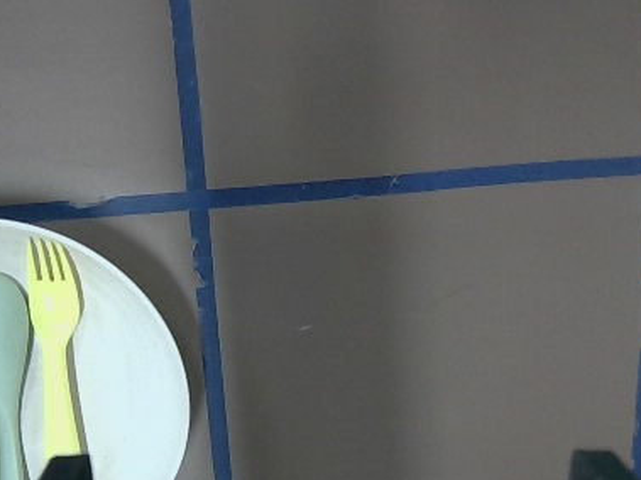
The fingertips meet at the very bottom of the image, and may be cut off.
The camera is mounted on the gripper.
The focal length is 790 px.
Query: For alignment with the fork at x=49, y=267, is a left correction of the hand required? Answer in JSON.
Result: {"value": true}
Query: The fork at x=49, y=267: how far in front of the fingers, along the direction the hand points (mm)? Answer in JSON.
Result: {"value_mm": 237}
